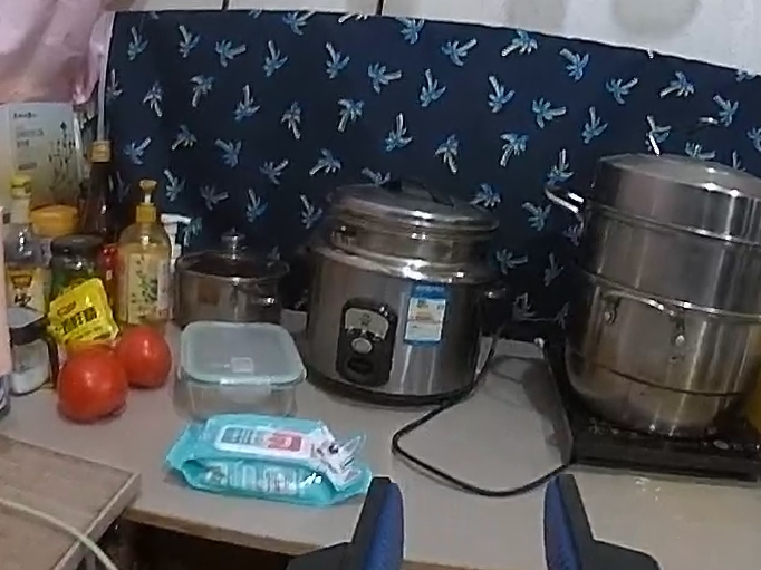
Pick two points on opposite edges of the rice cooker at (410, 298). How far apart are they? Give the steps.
Physical span ≈ 22.7 cm
Edges: (310, 283), (483, 310)
Span in pixels = √((483 − 310)² + (310 − 283)²) = 175 px
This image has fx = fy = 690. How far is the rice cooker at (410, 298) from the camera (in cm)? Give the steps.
Depth = focal length × physical span / span in pixels = 690 × 22.7 / 175 = 89.5 cm
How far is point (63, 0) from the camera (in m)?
0.823
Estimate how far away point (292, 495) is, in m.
0.632
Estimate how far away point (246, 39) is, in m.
1.022
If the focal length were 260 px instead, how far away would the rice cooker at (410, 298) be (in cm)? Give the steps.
Depth = focal length × physical span / span in pixels = 260 × 22.7 / 175 = 33.7 cm
